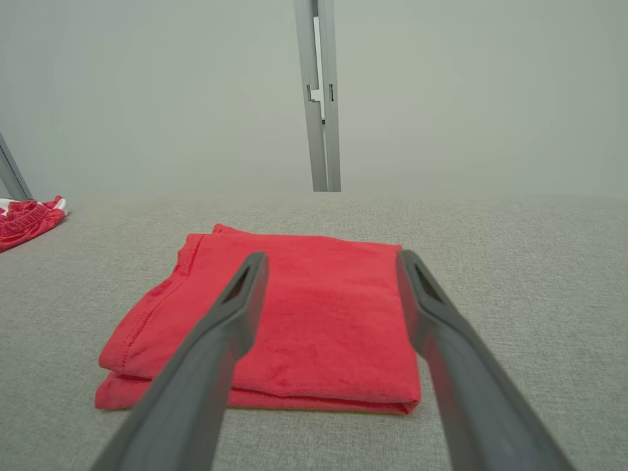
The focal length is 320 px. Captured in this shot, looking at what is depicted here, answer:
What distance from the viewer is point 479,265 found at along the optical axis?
0.311 m

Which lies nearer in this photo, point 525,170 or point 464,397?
point 464,397

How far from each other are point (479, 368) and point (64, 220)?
613 mm

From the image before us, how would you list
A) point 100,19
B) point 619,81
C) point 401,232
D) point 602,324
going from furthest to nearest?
point 100,19
point 619,81
point 401,232
point 602,324

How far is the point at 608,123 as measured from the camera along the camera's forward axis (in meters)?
0.646

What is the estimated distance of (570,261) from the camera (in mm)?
307

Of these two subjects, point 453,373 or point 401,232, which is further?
point 401,232

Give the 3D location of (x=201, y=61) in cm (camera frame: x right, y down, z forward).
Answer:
(-26.9, -41.5, 76.8)

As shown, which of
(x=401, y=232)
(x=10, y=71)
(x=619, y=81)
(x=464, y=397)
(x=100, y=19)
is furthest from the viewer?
(x=10, y=71)

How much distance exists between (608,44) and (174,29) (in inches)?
35.89

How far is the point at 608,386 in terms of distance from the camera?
0.198 m

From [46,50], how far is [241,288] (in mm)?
1131

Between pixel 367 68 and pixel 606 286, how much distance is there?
60.1cm

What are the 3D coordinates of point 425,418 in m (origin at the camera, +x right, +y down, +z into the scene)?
(0.069, 0.114, 0.198)

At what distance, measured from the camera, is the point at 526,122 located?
2.230 feet

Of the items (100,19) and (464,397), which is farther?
(100,19)

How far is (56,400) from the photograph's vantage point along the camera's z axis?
9.25 inches

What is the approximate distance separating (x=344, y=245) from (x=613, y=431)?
0.221 metres

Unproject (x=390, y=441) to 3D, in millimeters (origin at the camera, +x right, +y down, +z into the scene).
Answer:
(46, 123, 190)

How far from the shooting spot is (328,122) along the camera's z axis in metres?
0.770

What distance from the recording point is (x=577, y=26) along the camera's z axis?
1.901 ft

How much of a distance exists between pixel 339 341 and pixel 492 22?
703 mm

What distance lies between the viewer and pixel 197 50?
756mm
